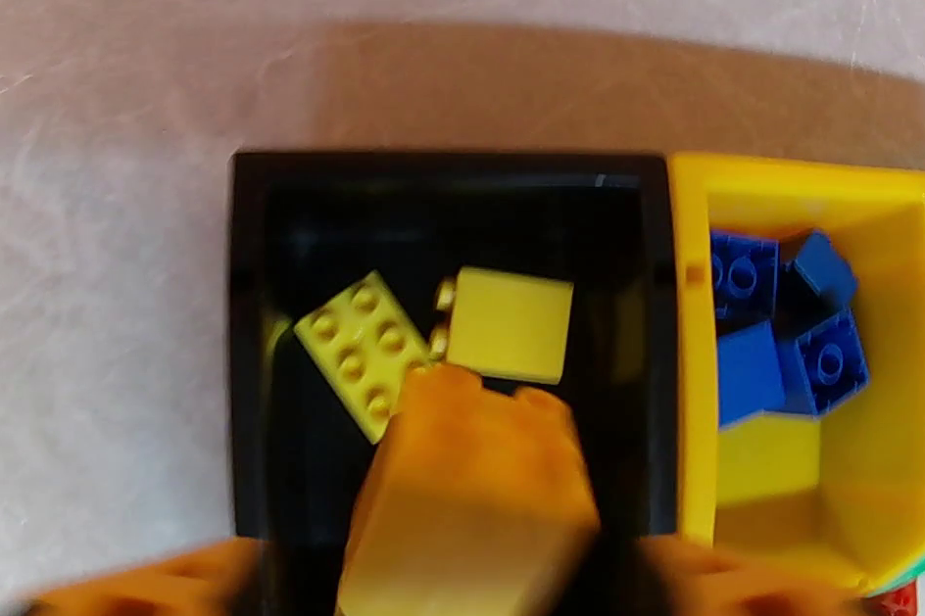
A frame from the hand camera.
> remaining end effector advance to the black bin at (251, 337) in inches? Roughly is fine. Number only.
3
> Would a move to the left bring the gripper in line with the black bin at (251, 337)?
Yes
